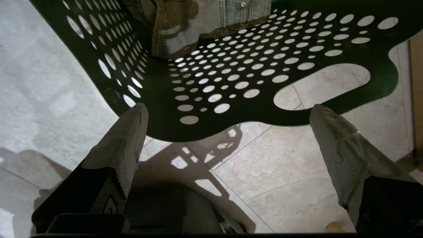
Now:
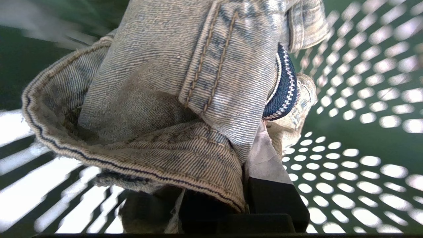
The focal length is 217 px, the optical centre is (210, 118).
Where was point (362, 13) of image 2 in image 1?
out of view
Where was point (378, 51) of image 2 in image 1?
out of view
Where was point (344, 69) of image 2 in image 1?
out of view
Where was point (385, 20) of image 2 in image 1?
out of view
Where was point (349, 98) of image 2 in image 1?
out of view
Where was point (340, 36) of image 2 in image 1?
out of view
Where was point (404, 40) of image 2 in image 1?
out of view
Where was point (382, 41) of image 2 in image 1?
out of view
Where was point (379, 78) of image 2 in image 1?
out of view
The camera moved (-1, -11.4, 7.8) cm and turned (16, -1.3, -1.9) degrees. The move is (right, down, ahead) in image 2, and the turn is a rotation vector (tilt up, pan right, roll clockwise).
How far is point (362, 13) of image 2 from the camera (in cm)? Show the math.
Match in image 1: out of view, so can't triangulate
Depth: about 25.0 cm
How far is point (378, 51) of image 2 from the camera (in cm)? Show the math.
Match in image 1: out of view, so can't triangulate
Depth: about 25.5 cm
